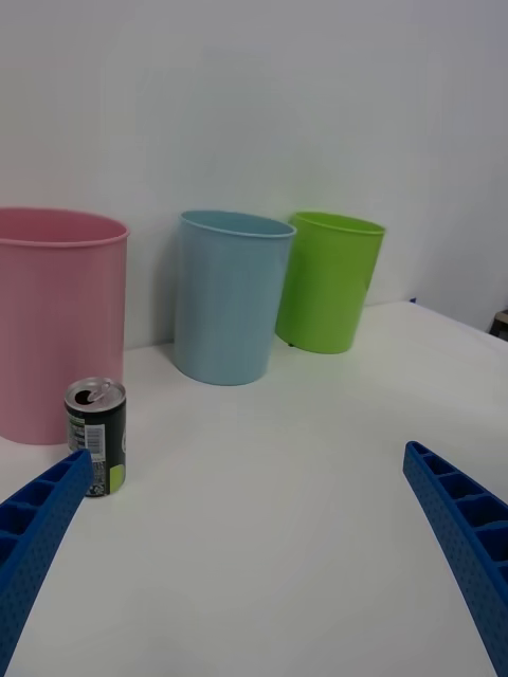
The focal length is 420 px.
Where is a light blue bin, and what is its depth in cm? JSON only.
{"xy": [227, 297], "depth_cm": 54.5}
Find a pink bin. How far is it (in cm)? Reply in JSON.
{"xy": [54, 323], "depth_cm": 38.9}
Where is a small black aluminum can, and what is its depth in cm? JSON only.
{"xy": [97, 436], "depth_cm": 36.0}
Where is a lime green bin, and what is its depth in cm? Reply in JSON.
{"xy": [327, 280], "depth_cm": 69.4}
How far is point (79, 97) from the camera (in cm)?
48.4
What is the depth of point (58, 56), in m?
0.455
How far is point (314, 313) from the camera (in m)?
0.719
